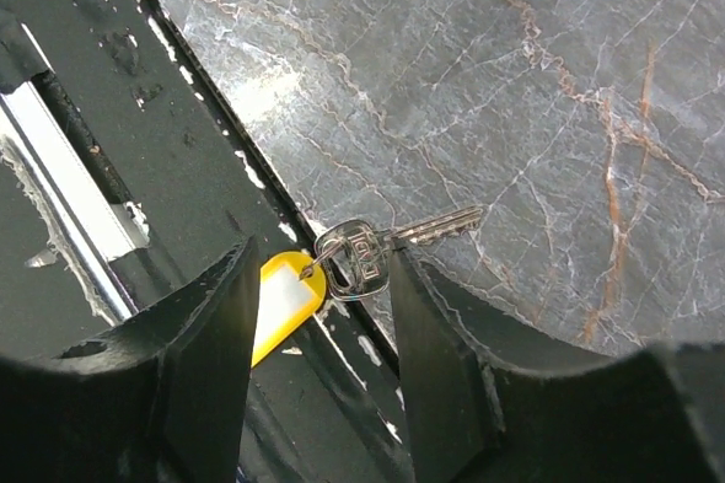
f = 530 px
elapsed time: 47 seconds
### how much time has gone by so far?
47 seconds have gone by.

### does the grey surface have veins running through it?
yes, it has white and orange-brown veins running through it.

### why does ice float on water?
ice floats because it's less dense than liquid water.

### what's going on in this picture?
a gripper with two dark fingers is positioned around a metal key with a yellow tag, at the edge between a worn black surface and a grey marble-patterned one.

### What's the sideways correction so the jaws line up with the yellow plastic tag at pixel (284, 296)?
Left by 0.5 inches.

